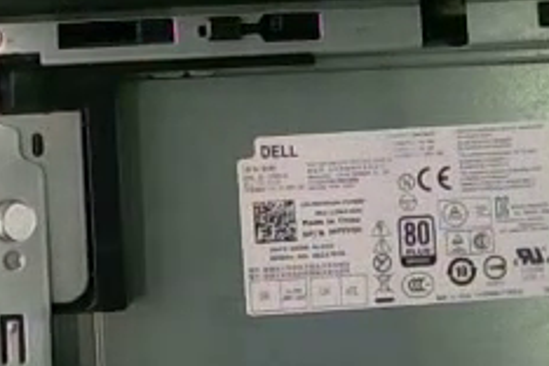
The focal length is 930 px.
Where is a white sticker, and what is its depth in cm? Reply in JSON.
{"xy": [414, 214], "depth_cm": 22.3}
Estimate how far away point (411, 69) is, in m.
0.223
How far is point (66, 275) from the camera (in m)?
0.209
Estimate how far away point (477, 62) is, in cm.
22.3
